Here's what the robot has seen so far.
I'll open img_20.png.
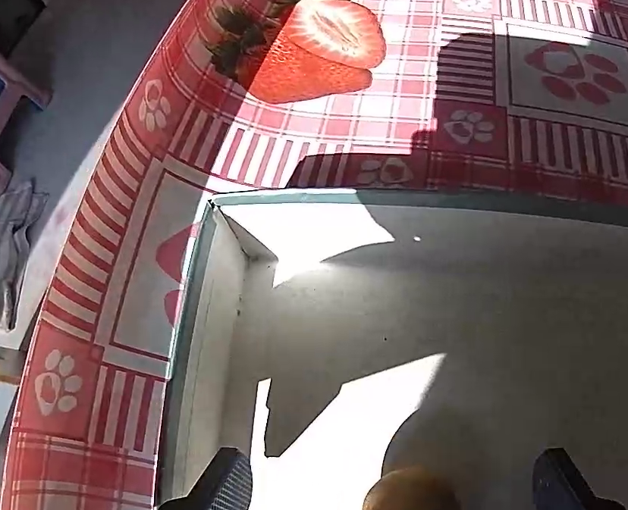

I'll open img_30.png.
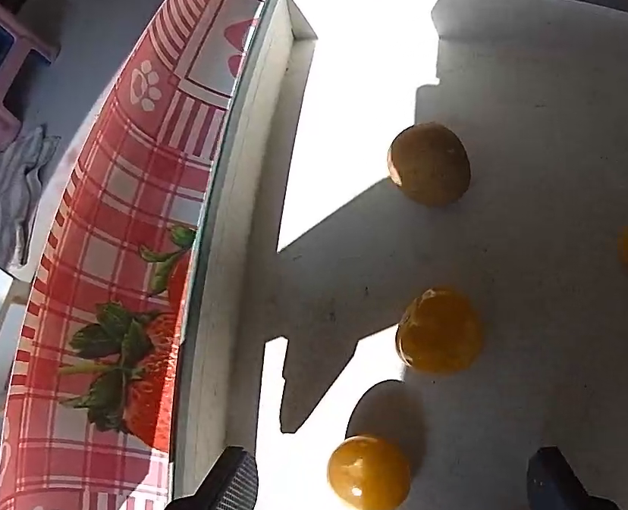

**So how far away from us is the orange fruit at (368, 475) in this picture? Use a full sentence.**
The orange fruit at (368, 475) appears at a camera distance of 111 mm.

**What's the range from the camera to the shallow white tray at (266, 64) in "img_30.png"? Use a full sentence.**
Seen from the camera, the shallow white tray at (266, 64) in "img_30.png" lies at a depth of 168 mm.

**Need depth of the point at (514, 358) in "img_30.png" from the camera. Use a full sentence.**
The distance between the camera and the point at (514, 358) in "img_30.png" comes out to 131 mm.

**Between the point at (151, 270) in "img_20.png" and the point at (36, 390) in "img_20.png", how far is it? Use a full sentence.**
A straight line from the point at (36, 390) in "img_20.png" to the point at (151, 270) in "img_20.png" would be 56 mm long.

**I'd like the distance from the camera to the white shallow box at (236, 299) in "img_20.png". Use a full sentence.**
The white shallow box at (236, 299) in "img_20.png" sits 152 mm from the camera.

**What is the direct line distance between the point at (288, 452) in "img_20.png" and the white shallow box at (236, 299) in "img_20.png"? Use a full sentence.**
The segment joining the point at (288, 452) in "img_20.png" and the white shallow box at (236, 299) in "img_20.png" has a length of 52 mm.

